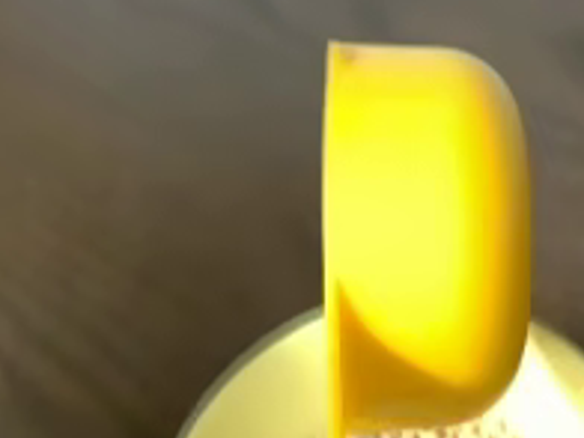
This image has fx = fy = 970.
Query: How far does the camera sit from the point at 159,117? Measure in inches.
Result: ~18.7 in
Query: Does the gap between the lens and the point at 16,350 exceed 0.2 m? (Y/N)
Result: Y
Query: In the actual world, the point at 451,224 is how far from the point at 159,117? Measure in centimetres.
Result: ~37.6 cm
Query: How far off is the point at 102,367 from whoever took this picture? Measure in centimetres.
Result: ~38.4 cm
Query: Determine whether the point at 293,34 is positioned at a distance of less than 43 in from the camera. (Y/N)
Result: Y
